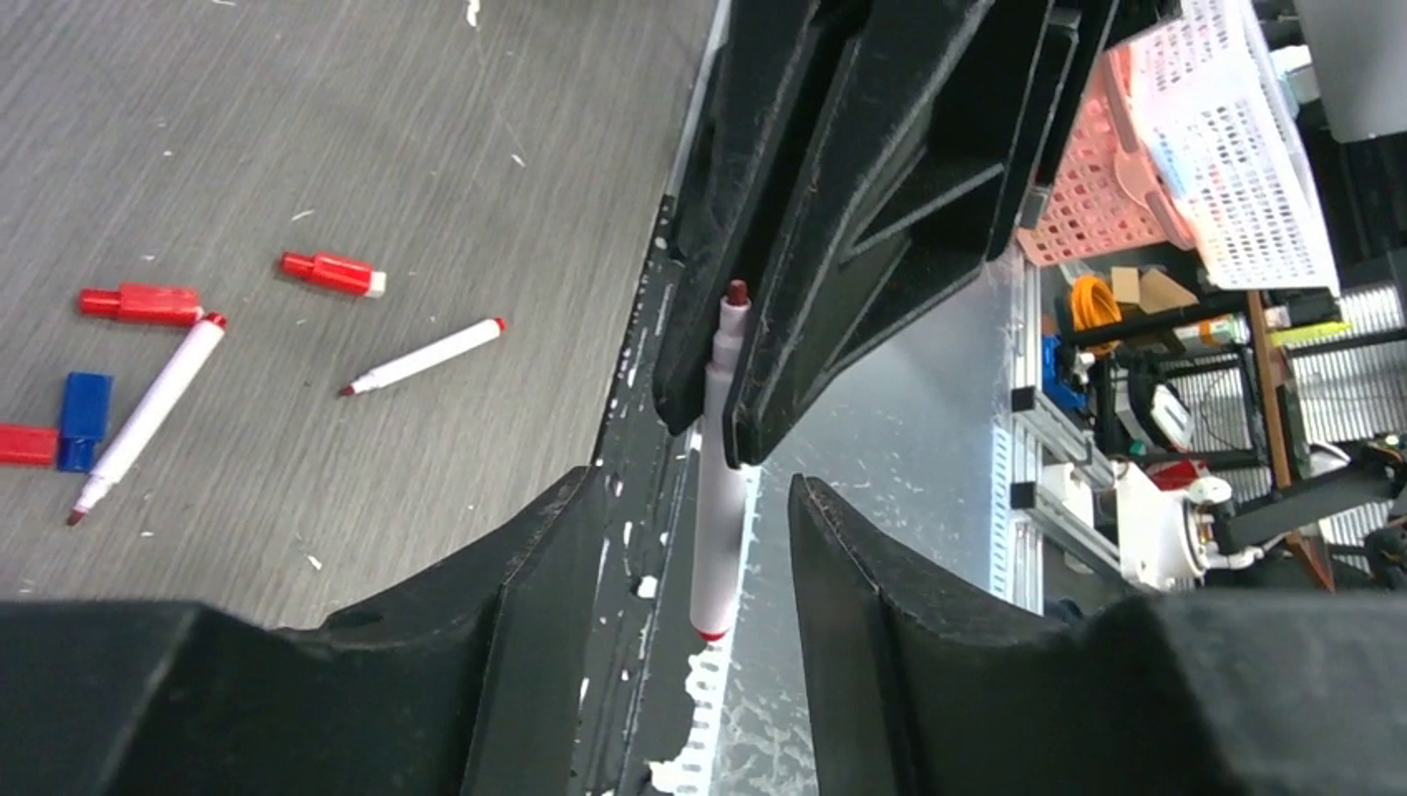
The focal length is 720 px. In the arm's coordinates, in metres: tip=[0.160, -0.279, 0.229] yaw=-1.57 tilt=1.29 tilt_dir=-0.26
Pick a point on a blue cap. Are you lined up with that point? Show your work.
Blue cap: pixel (90, 385)
Spot straight below the gripper: (351, 559)
Gap right in the image ≈ -0.098 m
Gap up in the image ≈ 0.050 m
Image right, in the arm's axes = (cos(yaw), sin(yaw)) = (cos(-1.57), sin(-1.57)) = (0.001, -1.000)
Image up, in the arm's axes = (-sin(yaw), cos(yaw)) = (1.000, 0.001)
Move = gap right × image right + gap up × image up = -0.098 × (0.001, -1.000) + 0.050 × (1.000, 0.001) = (0.050, 0.098) m
New position = tip + move = (0.160, -0.279) + (0.050, 0.098) = (0.210, -0.181) m
Length of the move = √(0.050² + 0.098²) = 0.110 m
Lined up (within 0.02 m)? 0.110 ≥ 0.02, so no
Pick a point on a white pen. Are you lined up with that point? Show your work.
White pen: pixel (208, 332)
Spot straight below the gripper: (351, 559)
Gap right in the image ≈ -0.069 m
Gap up in the image ≈ 0.079 m
Image right, in the arm's axes = (cos(yaw), sin(yaw)) = (cos(-1.57), sin(-1.57)) = (0.001, -1.000)
Image up, in the arm's axes = (-sin(yaw), cos(yaw)) = (1.000, 0.001)
Move = gap right × image right + gap up × image up = -0.069 × (0.001, -1.000) + 0.079 × (1.000, 0.001) = (0.079, 0.069) m
New position = tip + move = (0.160, -0.279) + (0.079, 0.069) = (0.239, -0.210) m
Length of the move = √(0.079² + 0.069²) = 0.105 m
Lined up (within 0.02 m)? 0.105 ≥ 0.02, so no
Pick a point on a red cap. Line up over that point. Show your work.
Red cap: pixel (138, 302)
Spot straight below the gripper: (351, 559)
Gap right in the image ≈ -0.091 m
Gap up in the image ≈ 0.083 m
Image right, in the arm's axes = (cos(yaw), sin(yaw)) = (cos(-1.57), sin(-1.57)) = (0.001, -1.000)
Image up, in the arm's axes = (-sin(yaw), cos(yaw)) = (1.000, 0.001)
Move = gap right × image right + gap up × image up = -0.091 × (0.001, -1.000) + 0.083 × (1.000, 0.001) = (0.083, 0.091) m
New position = tip + move = (0.160, -0.279) + (0.083, 0.091) = (0.243, -0.188) m
Length of the move = √(0.083² + 0.091²) = 0.123 m
Already lined up (within 0.02 m)? 0.123 ≥ 0.02, so no
